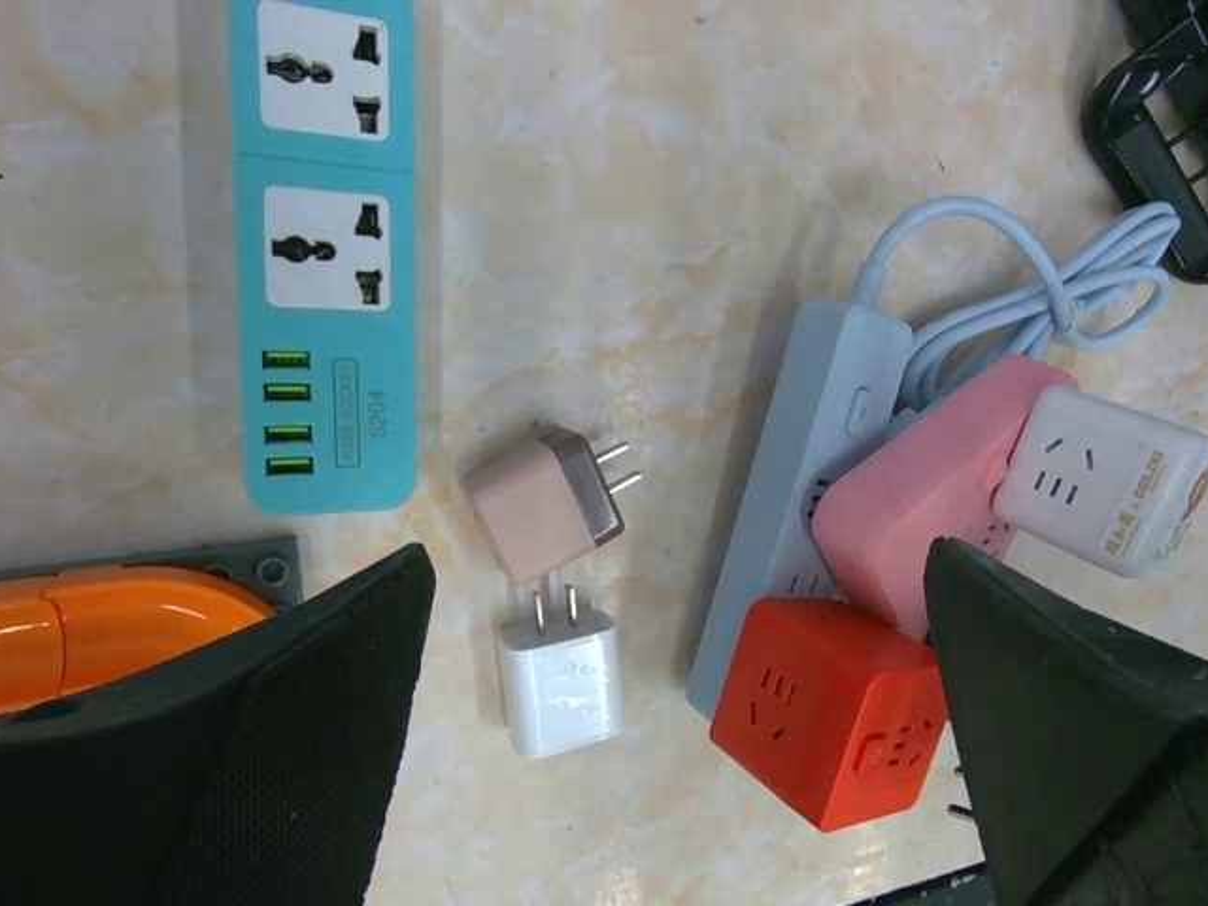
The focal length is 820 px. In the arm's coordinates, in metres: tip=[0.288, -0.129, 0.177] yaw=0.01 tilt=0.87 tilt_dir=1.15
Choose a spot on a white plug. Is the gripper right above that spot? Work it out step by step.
White plug: at (1112, 470)
Going straight down, the gripper lands at: (498, 471)
Offset right in the image: about 0.200 m
Offset up in the image: about -0.001 m
Image right, in the arm's axes = (cos(yaw), sin(yaw)) = (cos(0.01), sin(0.01)) = (1.000, 0.010)
Image up, in the arm's axes = (-sin(yaw), cos(yaw)) = (-0.010, 1.000)
Move = offset right * image right + offset up * image up = 0.200 * (1.000, 0.010) + (-0.001) * (-0.010, 1.000) = (0.200, 0.001) m
Target = tip + move = (0.288, -0.129) + (0.200, 0.001) = (0.488, -0.128) m
Distance to move = sqrt(0.200^2 + 0.001^2) = 0.200 m
Lined up (within 0.02 m)? 0.200 >= 0.02, so no
